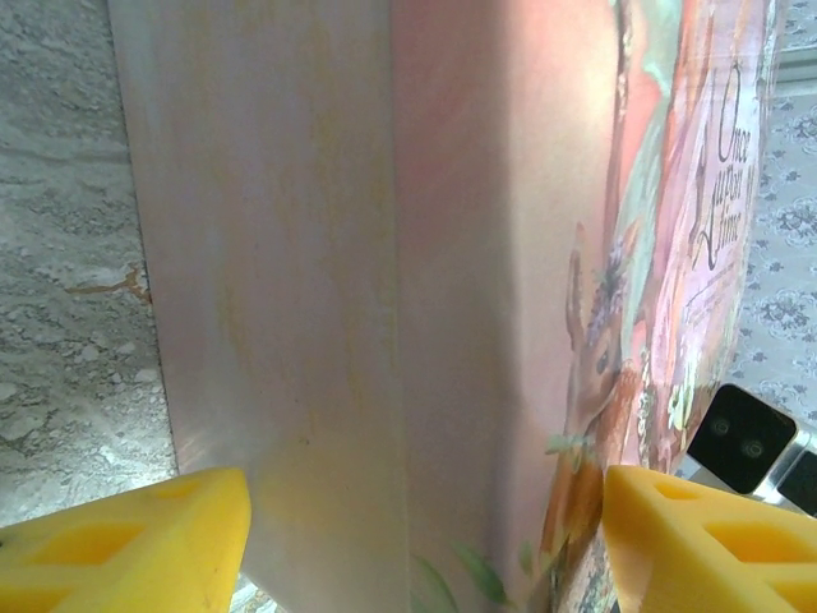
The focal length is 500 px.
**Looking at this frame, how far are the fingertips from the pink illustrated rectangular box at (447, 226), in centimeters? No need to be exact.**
6

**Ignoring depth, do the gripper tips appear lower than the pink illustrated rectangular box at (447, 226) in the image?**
yes

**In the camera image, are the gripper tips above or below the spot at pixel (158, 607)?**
above

